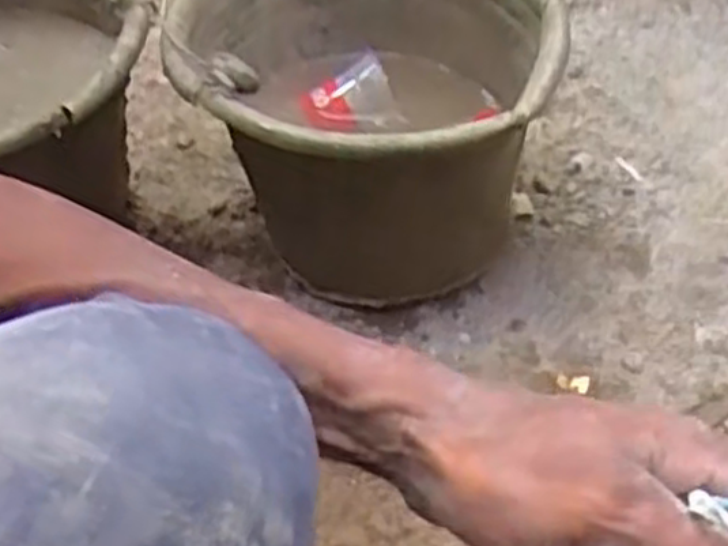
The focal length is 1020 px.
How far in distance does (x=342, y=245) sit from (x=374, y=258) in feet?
0.096

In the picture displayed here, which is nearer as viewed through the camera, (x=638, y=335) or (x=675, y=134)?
(x=638, y=335)

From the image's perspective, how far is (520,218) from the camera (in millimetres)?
863

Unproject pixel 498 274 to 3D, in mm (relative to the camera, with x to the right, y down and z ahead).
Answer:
(110, 1, 832)

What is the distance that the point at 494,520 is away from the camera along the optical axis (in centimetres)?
31.8

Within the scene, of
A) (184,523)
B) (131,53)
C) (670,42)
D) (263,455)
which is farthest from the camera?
(670,42)

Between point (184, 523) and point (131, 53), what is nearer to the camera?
point (184, 523)

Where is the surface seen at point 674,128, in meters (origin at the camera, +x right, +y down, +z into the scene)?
(0.292, -0.136, 0.954)

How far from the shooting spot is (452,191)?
718mm

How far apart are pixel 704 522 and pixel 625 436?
0.121 feet

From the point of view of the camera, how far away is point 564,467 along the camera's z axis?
0.316 m

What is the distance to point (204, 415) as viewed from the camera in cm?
27.9

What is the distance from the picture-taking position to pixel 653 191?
2.920ft

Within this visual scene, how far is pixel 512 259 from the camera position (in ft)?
2.744

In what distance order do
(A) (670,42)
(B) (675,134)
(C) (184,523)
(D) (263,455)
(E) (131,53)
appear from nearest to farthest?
(C) (184,523), (D) (263,455), (E) (131,53), (B) (675,134), (A) (670,42)

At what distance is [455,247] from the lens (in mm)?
799

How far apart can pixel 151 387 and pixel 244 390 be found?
3.0 cm

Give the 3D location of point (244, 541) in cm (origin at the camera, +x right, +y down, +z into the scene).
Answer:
(-3.1, 7.0, 26.9)

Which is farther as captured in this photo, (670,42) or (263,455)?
(670,42)

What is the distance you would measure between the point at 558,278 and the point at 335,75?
0.820 feet

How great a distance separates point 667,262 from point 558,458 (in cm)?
54.9

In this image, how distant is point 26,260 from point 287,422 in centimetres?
12.8

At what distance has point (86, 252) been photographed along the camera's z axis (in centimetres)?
37.2
